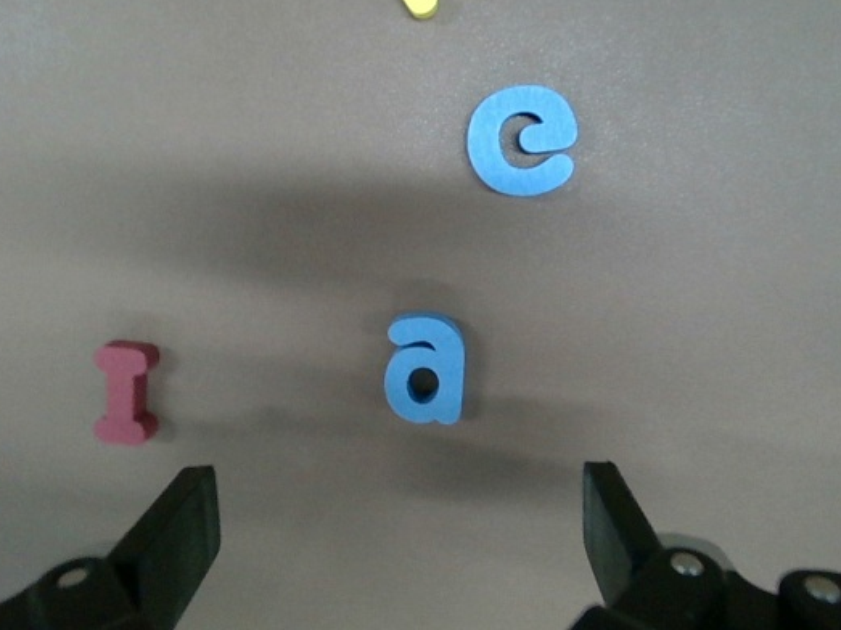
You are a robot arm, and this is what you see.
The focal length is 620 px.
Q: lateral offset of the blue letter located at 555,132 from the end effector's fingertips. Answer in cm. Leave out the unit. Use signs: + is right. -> +4.2
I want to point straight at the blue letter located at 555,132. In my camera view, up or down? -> up
